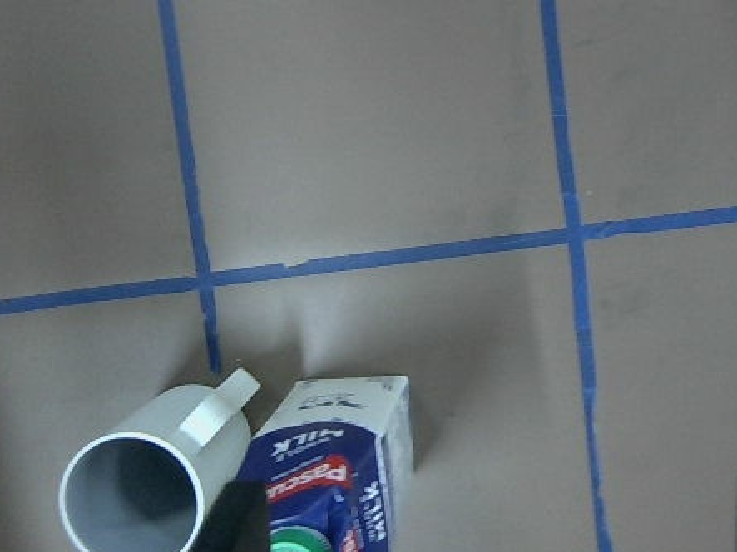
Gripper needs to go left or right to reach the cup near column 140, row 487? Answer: left
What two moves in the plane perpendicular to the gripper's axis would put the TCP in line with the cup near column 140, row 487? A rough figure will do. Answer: left: 0.20m and down: 0.15m
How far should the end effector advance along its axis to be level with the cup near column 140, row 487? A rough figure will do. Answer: 0.32m
